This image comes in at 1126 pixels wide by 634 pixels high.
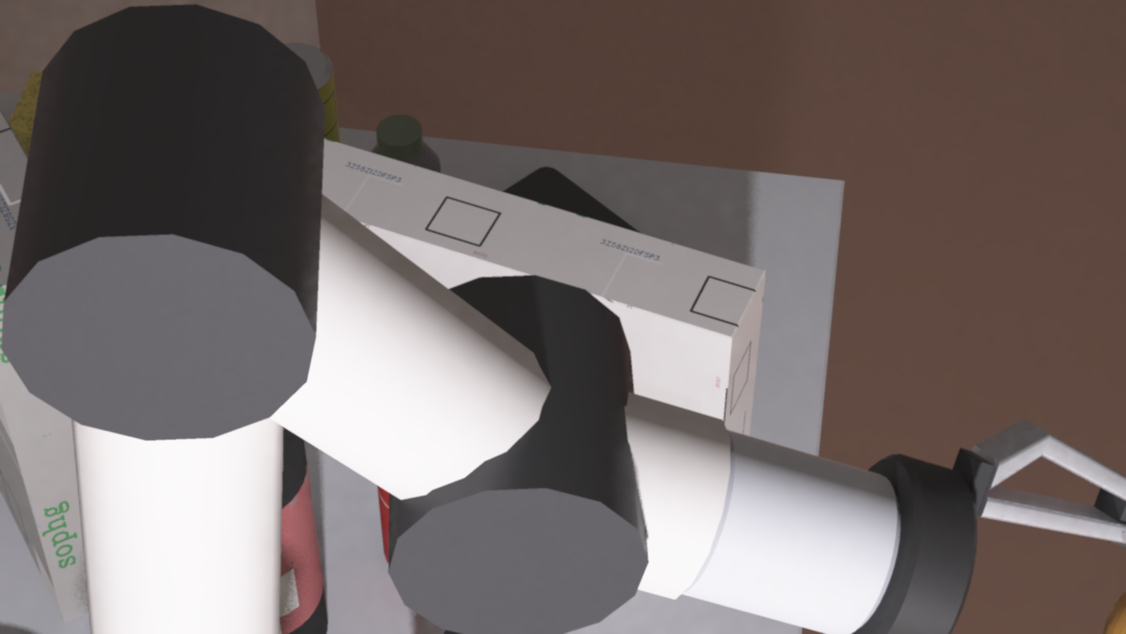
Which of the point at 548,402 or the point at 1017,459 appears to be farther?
the point at 1017,459

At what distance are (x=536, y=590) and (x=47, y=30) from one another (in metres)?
1.841

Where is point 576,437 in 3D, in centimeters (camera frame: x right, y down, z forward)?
(0.5, 4.1, 76.7)

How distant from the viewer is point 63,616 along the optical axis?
4.342ft

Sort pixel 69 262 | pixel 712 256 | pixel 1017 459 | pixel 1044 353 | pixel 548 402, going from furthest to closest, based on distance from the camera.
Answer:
pixel 1044 353 > pixel 712 256 > pixel 1017 459 > pixel 548 402 > pixel 69 262

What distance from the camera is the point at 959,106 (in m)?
2.796

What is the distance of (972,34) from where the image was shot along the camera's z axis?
2.889 metres

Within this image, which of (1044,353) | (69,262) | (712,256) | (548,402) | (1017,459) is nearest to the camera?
(69,262)

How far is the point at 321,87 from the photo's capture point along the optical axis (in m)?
1.454

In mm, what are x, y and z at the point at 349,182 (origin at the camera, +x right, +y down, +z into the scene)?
(-124, -78, 1305)

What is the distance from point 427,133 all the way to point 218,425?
210.5cm

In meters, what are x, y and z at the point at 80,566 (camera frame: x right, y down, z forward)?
(-0.280, 0.144, 1.300)

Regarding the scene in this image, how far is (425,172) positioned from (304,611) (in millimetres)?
263

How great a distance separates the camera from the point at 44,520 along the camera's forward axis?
1258mm

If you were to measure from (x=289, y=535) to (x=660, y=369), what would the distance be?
8.97 inches

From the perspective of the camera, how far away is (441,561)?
2.535 ft

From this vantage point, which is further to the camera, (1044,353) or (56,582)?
(1044,353)

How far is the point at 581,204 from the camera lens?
5.098ft

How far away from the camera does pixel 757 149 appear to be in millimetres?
2744

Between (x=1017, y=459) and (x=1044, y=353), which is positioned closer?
(x=1017, y=459)

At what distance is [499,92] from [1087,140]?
2.393ft

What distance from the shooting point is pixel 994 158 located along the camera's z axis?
107.59 inches

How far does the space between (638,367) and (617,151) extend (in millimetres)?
1485
